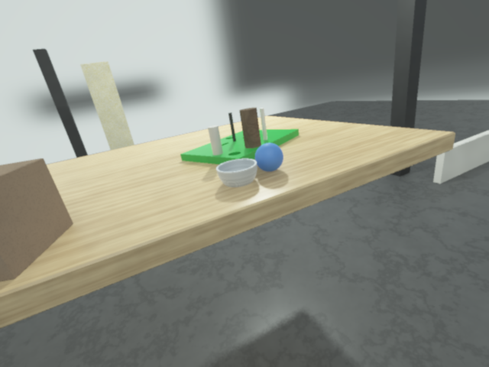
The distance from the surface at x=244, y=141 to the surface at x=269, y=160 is 13 centimeters.
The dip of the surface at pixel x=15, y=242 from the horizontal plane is 90°.
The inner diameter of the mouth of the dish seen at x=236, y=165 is 5 centimeters.
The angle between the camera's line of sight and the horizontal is 21°.
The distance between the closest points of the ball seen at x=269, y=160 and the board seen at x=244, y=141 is 4 centimeters.
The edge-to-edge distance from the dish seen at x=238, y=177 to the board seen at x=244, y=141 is 4 centimeters.
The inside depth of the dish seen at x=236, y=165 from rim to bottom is 2 centimeters.
